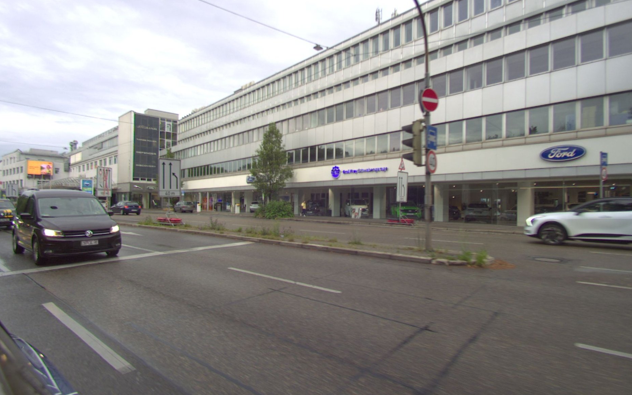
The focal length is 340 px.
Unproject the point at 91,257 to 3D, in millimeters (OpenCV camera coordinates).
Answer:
(-5716, 1474, 8537)

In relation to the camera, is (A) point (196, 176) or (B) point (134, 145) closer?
(A) point (196, 176)

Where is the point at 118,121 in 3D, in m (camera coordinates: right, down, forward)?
(-42.33, -15.78, 71.98)

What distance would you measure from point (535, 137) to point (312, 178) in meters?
19.5

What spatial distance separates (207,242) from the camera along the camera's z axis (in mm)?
11907

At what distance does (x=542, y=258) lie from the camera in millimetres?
8491

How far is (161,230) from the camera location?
16.4m

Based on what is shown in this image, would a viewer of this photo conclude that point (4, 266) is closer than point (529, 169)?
Yes

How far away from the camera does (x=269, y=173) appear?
4003cm

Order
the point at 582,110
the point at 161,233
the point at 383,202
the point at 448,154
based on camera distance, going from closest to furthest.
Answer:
the point at 161,233, the point at 582,110, the point at 448,154, the point at 383,202

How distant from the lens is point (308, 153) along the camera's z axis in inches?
1387

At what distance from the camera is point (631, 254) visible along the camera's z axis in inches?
367

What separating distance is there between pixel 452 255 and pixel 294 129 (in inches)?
1227

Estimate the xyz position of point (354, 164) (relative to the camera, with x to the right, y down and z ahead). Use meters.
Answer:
(3.41, -2.88, 30.21)

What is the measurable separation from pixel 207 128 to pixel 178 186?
46.6 meters

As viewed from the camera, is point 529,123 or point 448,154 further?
point 448,154

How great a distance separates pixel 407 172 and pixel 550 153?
30.4 feet

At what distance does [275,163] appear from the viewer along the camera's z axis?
112 ft

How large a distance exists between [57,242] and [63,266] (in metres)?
0.78

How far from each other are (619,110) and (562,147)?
9.36ft

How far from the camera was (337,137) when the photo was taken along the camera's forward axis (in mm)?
31796

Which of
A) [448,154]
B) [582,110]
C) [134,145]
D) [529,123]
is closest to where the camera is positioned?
[582,110]

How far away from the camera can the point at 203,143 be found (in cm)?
5421
